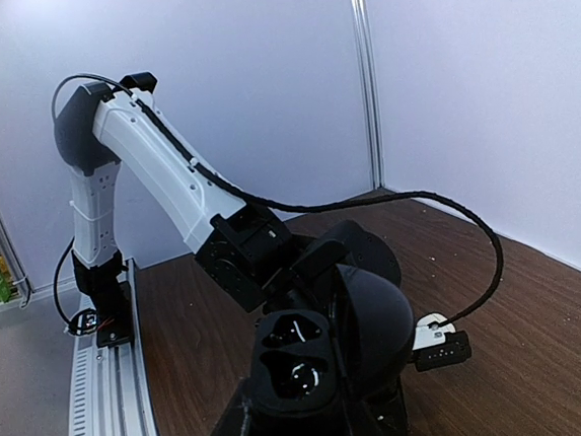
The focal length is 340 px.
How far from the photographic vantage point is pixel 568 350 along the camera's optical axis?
33.5 centimetres

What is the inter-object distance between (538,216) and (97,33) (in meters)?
0.980

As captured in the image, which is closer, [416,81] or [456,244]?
[456,244]

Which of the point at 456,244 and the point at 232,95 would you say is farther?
the point at 232,95

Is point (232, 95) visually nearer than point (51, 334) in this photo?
No

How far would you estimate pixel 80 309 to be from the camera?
23.44 inches

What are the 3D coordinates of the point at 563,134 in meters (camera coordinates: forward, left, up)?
(0.459, -0.480, 0.144)

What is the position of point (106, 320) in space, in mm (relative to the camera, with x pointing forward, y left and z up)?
(534, 326, -184)

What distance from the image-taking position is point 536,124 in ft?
1.650

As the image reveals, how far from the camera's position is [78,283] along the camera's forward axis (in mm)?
510

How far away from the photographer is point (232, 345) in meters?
0.481

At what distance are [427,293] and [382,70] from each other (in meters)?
0.611

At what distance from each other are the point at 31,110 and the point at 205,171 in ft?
1.875

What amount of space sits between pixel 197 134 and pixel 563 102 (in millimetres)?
755

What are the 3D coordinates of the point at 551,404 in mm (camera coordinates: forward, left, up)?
(279, -302, -218)

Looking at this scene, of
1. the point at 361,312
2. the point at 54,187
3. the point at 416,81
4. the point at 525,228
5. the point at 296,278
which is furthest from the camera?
the point at 416,81

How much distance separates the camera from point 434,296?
508 millimetres

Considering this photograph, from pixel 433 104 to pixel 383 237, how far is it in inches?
13.26

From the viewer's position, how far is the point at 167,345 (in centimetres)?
49.1

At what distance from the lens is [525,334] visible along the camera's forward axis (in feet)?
1.266

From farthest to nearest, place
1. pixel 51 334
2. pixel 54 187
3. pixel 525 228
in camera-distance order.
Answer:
1. pixel 54 187
2. pixel 525 228
3. pixel 51 334

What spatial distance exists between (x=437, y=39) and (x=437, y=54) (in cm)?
3.5

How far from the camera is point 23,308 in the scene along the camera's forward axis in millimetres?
606
